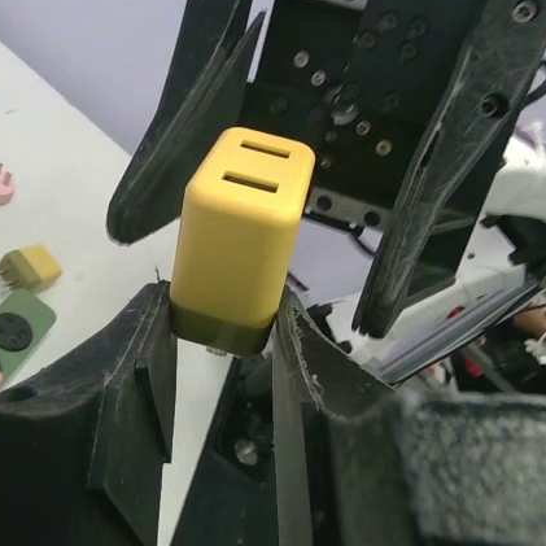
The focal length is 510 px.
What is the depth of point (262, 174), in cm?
11.9
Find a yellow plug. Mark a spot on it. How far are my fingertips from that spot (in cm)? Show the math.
Where the fingertips would meet: at (227, 294), depth ≈ 15.0 cm
Yellow plug: at (240, 228), depth ≈ 11.0 cm
Ahead = object depth - fingertip depth = 11.0 - 15.0 = -4.0 cm
Right of the fingertips ≈ 0.4 cm
Down from the fingertips ≈ -1.8 cm
Distance = √(ahead² + right² + down²) = √((-4.0)² + 0.4² + (-1.8)²) = 4.4 cm
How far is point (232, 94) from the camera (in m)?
0.18
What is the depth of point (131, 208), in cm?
14.0
